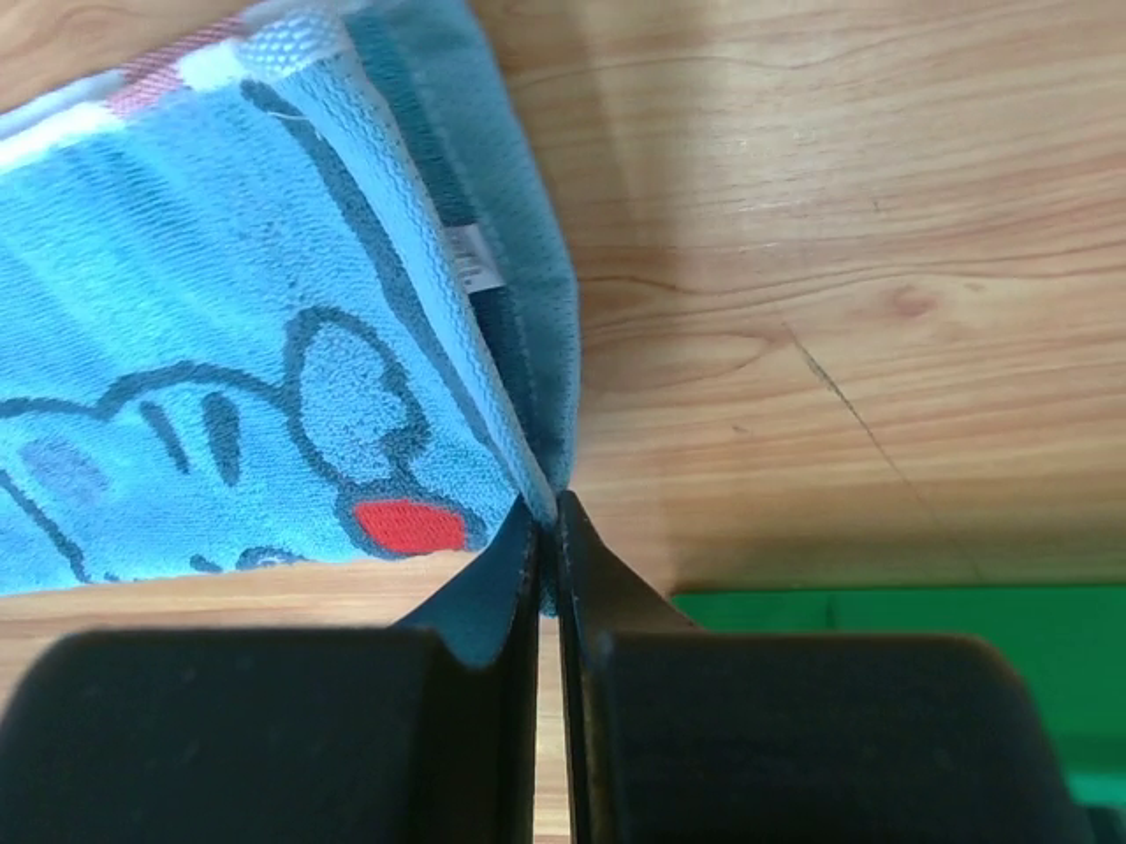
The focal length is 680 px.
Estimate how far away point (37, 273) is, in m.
0.157
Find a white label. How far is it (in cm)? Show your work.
Location: (479, 273)
Opposite edges: (459, 227), (485, 289)
Span in pixels = sqrt((485 - 459)**2 + (289 - 227)**2) = 67 px
True span ~ 1.4 cm
Depth = focal length * true span / span in pixels = 680 * 1.4 / 67 = 14.2 cm
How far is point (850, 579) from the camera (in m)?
0.202
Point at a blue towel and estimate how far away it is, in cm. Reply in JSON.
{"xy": [291, 308], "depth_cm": 15.6}
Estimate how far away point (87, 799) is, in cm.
2.9
